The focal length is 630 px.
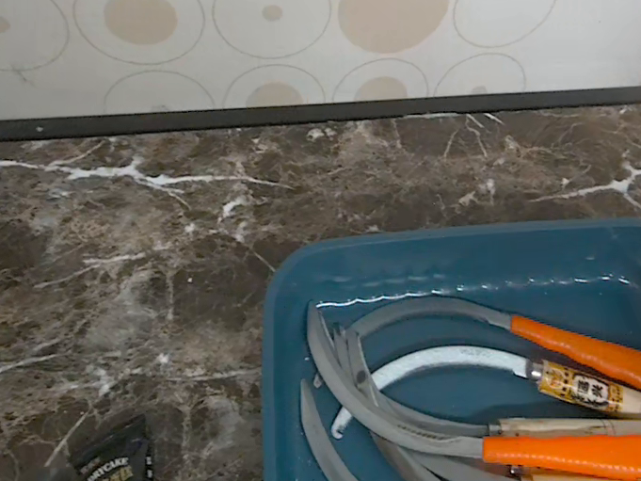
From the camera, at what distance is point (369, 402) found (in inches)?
19.19

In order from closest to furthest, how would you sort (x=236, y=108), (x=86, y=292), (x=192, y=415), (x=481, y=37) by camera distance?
1. (x=192, y=415)
2. (x=86, y=292)
3. (x=481, y=37)
4. (x=236, y=108)

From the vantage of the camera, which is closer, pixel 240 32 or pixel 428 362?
pixel 428 362

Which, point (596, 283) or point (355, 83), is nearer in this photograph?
point (596, 283)

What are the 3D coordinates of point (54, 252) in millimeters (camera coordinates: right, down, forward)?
(-213, 5, 551)

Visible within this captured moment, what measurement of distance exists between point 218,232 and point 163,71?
158 millimetres

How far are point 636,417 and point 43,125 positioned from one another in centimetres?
56.6

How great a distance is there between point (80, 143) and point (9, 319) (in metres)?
0.156

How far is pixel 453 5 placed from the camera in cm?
56.5

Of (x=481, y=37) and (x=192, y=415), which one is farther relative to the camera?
(x=481, y=37)

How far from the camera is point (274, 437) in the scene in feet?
1.392

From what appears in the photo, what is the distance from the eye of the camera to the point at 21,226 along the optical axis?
56.0cm

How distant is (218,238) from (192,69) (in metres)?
0.157

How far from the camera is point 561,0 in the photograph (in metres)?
0.574

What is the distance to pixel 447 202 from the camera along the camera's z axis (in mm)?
585

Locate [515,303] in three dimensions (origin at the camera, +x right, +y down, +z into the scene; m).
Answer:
(0.168, 0.048, 0.537)

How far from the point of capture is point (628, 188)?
600 mm

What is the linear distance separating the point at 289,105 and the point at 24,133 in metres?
0.246

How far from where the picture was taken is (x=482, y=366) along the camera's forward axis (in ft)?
1.683

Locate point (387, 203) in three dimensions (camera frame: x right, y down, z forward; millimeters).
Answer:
(64, -34, 583)

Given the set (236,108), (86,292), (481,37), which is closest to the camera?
(86,292)

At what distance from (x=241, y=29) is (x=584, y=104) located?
37.1cm

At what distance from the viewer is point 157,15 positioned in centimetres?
54.2
